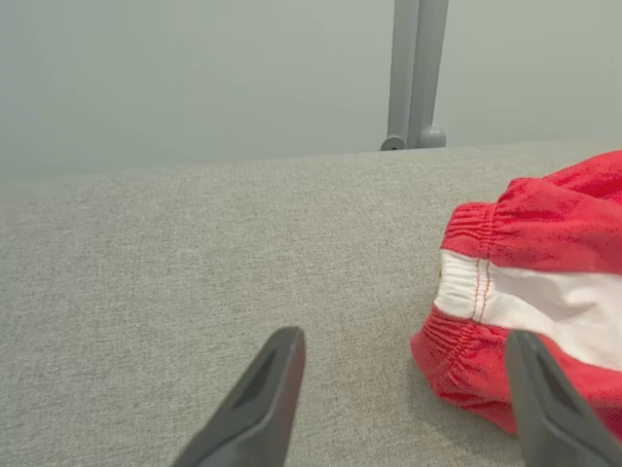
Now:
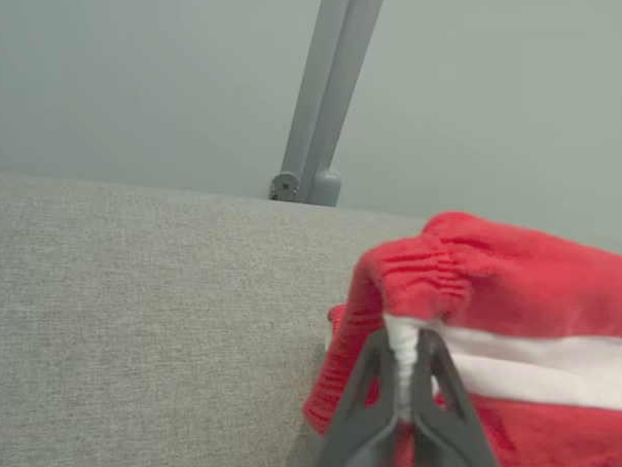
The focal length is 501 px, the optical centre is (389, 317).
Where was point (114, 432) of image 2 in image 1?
[270, 328]
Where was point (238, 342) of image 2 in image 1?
[359, 257]
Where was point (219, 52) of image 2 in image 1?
[314, 35]
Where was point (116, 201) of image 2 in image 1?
[248, 169]
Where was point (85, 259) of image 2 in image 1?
[231, 212]
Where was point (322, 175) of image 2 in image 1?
[426, 132]
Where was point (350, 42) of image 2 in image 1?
out of view
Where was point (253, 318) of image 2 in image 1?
[370, 238]
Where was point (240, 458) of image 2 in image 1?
[370, 340]
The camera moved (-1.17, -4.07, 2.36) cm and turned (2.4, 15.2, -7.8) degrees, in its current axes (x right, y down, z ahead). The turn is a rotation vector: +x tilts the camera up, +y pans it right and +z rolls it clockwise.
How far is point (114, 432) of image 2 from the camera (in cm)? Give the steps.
Same point in image 1: (270, 328)
Lens distortion: small
With the camera's turn undone = (270, 328) rotated by (-2.4, -15.2, 7.8) degrees = (114, 324)
Disparity in y = 324 - 432 = -108 px
Pixels from centre = 324 - 317 = 7 px
Depth = (focal length * move down - pixels from centre * move ahead) / disparity = (501 * (-4.07) - 7 * 2.36) / (-108) = (-2039.07 - 16.52) / (-108) = -2055.59 / (-108) = 19.0 cm
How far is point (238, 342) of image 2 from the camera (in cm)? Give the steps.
Same point in image 1: (359, 257)
Lens distortion: small
With the camera's turn undone = (359, 257) rotated by (-2.4, -15.2, 7.8) degrees = (229, 263)
Disparity in y = 263 - 342 = -79 px
Pixels from centre = 263 - 317 = -54 px
Depth = (focal length * move down - pixels from centre * move ahead) / disparity = (501 * (-4.07) - (-54) * 2.36) / (-79) = (-2039.07 - (-127.44)) / (-79) = -1911.63 / (-79) = 24.2 cm
